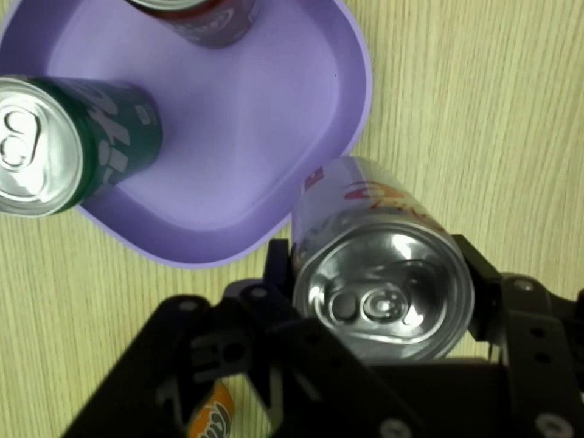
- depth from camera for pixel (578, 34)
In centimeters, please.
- About 27 centimeters
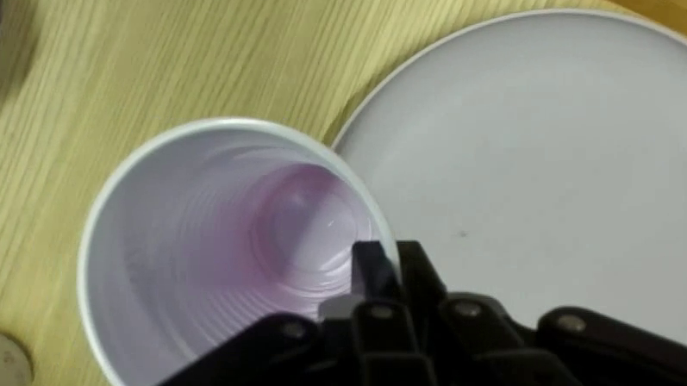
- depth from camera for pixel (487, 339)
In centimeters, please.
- About 12 centimeters
